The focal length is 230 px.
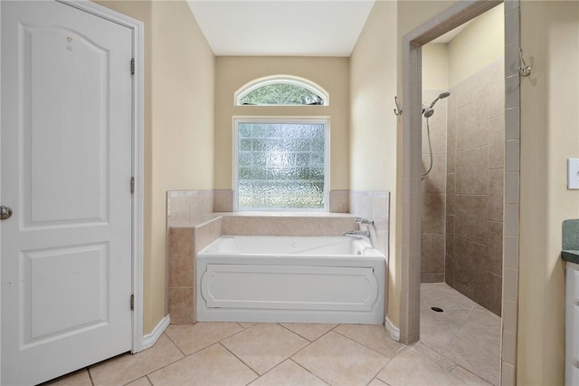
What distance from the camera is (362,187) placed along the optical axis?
2.41 metres

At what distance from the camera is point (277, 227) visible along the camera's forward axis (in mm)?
2559

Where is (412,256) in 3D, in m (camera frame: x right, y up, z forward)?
(0.83, -0.43, 1.57)

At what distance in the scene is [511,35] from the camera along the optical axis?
1.04m

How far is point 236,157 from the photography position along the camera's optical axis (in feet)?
9.86

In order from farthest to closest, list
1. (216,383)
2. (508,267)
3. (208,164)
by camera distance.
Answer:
1. (208,164)
2. (216,383)
3. (508,267)

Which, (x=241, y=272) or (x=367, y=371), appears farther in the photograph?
(x=241, y=272)

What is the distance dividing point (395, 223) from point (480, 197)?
1.18 meters

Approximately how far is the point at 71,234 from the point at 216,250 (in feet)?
3.32

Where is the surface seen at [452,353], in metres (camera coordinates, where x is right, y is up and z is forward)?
(1.05, -1.03, 1.51)

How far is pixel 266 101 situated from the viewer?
2992mm

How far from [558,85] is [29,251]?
255 cm

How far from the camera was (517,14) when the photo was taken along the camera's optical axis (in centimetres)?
103

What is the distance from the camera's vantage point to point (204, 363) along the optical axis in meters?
1.40

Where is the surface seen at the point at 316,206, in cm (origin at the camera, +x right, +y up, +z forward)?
(34, -17, 302)

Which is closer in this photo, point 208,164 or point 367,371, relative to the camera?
point 367,371

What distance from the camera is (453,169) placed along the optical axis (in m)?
2.49

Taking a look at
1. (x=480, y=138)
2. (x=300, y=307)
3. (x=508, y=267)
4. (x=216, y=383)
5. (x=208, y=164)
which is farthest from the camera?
(x=208, y=164)

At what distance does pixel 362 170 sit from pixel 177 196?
1.76m

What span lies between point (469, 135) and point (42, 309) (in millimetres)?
3452

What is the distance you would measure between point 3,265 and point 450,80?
147 inches

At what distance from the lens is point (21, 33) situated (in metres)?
1.18

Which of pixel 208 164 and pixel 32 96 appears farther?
pixel 208 164
